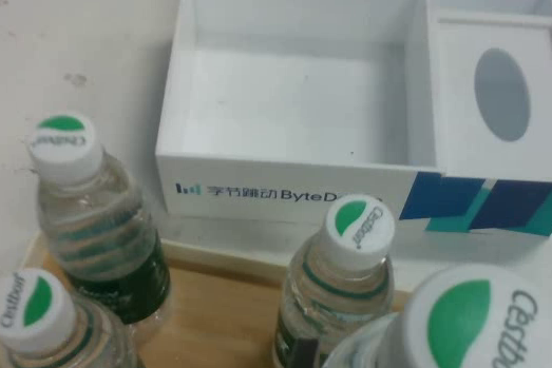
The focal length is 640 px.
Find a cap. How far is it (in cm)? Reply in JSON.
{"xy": [29, 308], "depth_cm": 25.3}
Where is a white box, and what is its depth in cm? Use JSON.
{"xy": [435, 108], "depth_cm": 45.5}
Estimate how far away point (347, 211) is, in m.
0.273
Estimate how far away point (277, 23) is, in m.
0.561
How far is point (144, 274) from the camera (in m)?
0.366
